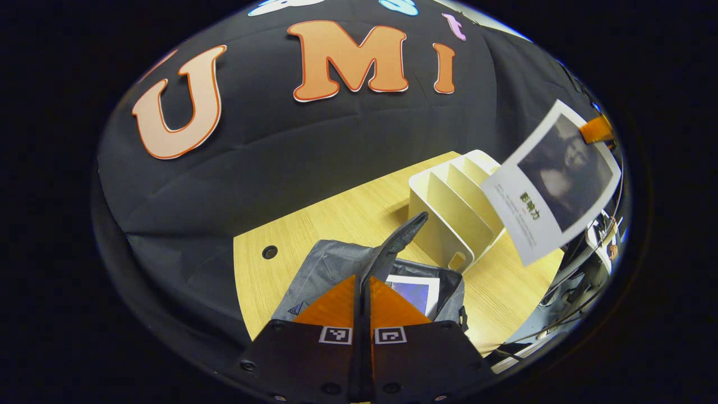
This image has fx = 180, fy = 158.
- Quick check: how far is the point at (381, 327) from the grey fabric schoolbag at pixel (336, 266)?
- 14.9 in
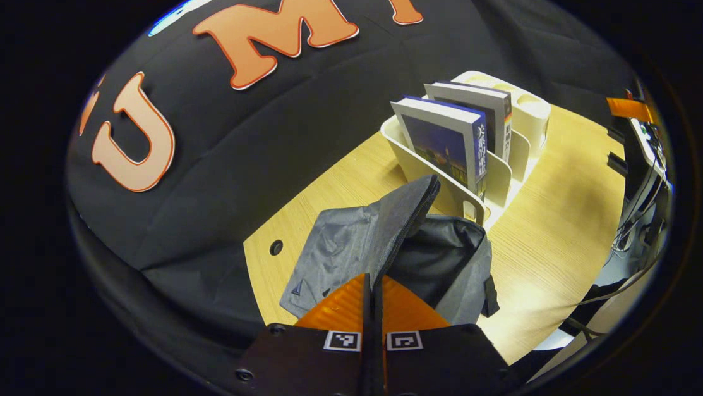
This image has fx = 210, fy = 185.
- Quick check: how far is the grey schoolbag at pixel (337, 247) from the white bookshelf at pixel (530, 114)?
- 22.2 in
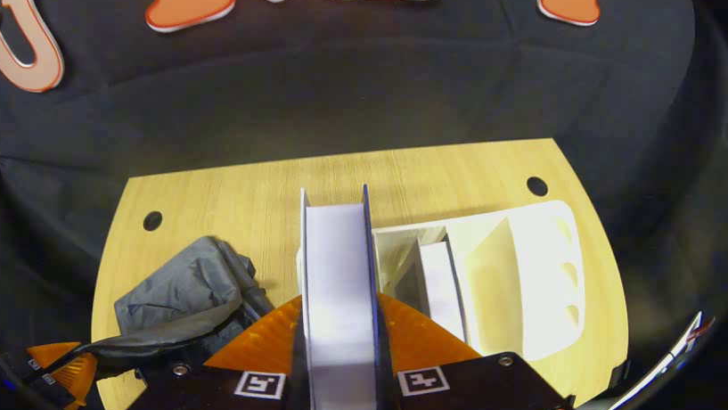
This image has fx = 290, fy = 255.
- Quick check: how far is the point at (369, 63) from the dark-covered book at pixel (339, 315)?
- 14.1 in
